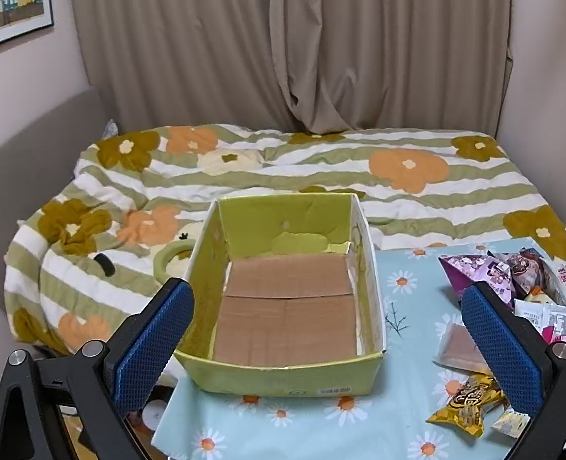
Prompt: How much larger is the depth of the spot at x=221, y=295 than that of the flat brown packet at x=464, y=348 (cm)? A rough figure will do. Say it as you would aloud.
Response: sixteen centimetres

Prompt: Tell me the distance between the flat brown packet at x=464, y=348 and the light blue daisy cloth at x=304, y=439. Use cm. A rough figure will do. Say it as you would aloud.
Response: twenty-five centimetres

Prompt: If you stretched a string from the green cardboard box at x=278, y=379 straight to the flowered striped quilt at x=309, y=170, how long would it be (cm)? A rough figure will do. Say it as you would aloud.
Response: ninety-three centimetres

Prompt: At what distance from the camera does the flowered striped quilt at x=309, y=170 appear (cm)? A rough figure will do. Say it as you would aloud.
Response: one hundred eighteen centimetres

Prompt: Range to the spot at x=190, y=3 (cm)? A rough figure will do. Say it as you would aloud.
Response: one hundred twelve centimetres

Prompt: Along the viewing direction, how far away is the light blue daisy cloth at x=304, y=439 (cm)? A rough figure will do. Say it as you would aloud.
Response: thirty-four centimetres

